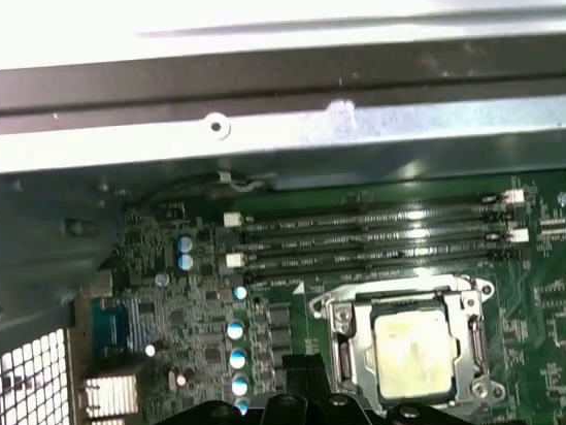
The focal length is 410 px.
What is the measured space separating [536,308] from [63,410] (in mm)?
243

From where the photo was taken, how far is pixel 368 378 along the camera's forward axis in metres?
0.21

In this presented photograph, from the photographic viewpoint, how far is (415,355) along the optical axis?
0.21 metres

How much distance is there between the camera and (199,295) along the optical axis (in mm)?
218

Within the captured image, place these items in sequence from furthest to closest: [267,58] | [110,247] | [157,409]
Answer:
[157,409] > [110,247] > [267,58]

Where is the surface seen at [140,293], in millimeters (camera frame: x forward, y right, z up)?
(216, -76, -43)

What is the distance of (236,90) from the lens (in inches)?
2.89

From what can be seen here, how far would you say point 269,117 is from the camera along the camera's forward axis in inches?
2.93

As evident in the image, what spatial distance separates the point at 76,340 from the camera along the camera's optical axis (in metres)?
0.18

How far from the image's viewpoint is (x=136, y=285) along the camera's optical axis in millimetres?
216

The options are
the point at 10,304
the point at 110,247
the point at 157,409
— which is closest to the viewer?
the point at 10,304

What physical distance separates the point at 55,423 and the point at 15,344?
1.74 inches

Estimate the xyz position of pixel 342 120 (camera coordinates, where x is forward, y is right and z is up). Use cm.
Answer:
(7.5, 1.1, 1.7)

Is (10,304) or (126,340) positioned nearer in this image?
(10,304)

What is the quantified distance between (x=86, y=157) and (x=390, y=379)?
0.19 metres

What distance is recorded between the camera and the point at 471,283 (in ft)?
0.73

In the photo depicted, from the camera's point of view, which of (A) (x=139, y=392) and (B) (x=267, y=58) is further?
(A) (x=139, y=392)

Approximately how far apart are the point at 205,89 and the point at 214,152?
0.45 inches

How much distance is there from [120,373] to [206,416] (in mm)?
101

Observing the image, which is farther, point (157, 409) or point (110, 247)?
point (157, 409)

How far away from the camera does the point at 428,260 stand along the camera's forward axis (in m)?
0.22

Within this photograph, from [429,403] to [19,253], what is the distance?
203mm

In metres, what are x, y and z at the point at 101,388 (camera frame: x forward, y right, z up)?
(0.183, -0.082, -0.080)
